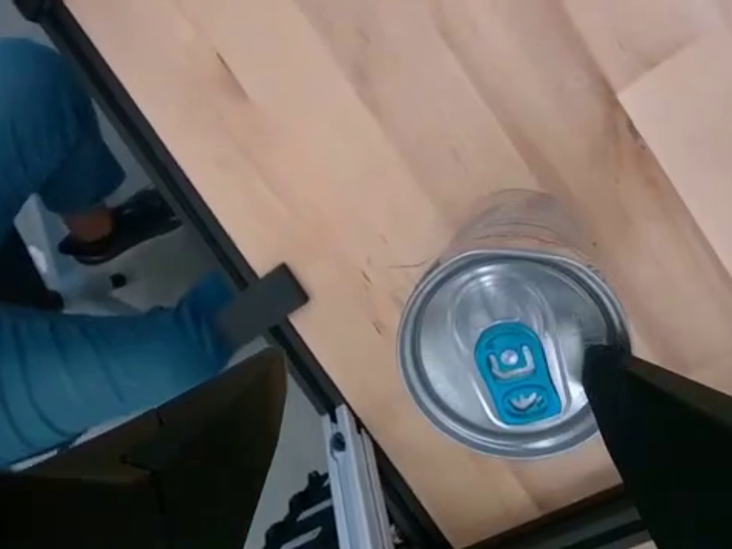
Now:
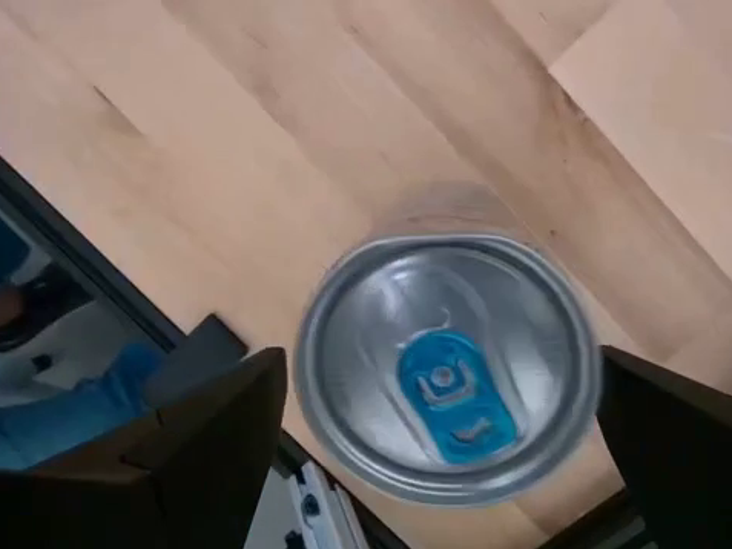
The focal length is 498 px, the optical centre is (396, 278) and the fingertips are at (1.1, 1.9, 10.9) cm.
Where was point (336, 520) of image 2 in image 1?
[358, 461]
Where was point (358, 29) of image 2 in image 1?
[450, 35]
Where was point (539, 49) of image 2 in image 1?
[611, 76]
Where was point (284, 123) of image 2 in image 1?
[373, 111]
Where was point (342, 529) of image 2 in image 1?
[362, 470]
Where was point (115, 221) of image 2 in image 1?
[219, 171]
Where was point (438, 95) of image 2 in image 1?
[511, 105]
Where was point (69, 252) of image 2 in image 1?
[176, 191]
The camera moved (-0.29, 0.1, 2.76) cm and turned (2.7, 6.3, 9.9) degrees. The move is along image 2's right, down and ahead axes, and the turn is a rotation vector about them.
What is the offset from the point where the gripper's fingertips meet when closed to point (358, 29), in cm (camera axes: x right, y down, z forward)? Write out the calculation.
Match in image 1: (450, 35)
Lens distortion: small
Without the rotation = (450, 35) rotated by (-2.7, -6.3, -9.9) degrees = (355, 63)
Shift in y = 63 - 29 = 34 px
Pixels from centre = 63 - 278 = -215 px
Depth = (focal length * move down - pixels from centre * move ahead) / shift = (498 * 0.1 - (-215) * 2.76) / 34 = (49.8 - (-593.4)) / 34 = 643.2 / 34 = 18.9 cm
Right of the camera = (x - centre x) * depth / focal length = (358 - 396) * 18.9 / 498 = -1.4 cm
Down from the camera = (y - centre y) * depth / focal length = (29 - 278) * 18.9 / 498 = -9.4 cm
Offset = (right, down, depth) - fingertips = (-1.4, -9.4, 18.9) - (1.1, 1.9, 10.9) = (-2.5, -11.3, 8.0) cm
Would the fingertips close on that exact spot? no
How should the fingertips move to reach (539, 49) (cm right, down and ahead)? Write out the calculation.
Match in image 1: (611, 76)
Lens distortion: small
Without the rotation = (611, 76) rotated by (-2.7, -6.3, -9.9) degrees = (512, 82)
Shift in y = 82 - 49 = 33 px
Pixels from centre = 82 - 278 = -196 px
Depth = (focal length * move down - pixels from centre * move ahead) / shift = (498 * 0.1 - (-196) * 2.76) / 33 = (49.8 - (-540.96)) / 33 = 590.76 / 33 = 17.9 cm
Right of the camera = (x - centre x) * depth / focal length = (539 - 396) * 17.9 / 498 = 5.1 cm
Down from the camera = (y - centre y) * depth / focal length = (49 - 278) * 17.9 / 498 = -8.2 cm
Offset = (right, down, depth) - fingertips = (5.1, -8.2, 17.9) - (1.1, 1.9, 10.9) = (4.0, -10.1, 7.0) cm
Would the fingertips close on that exact spot? no
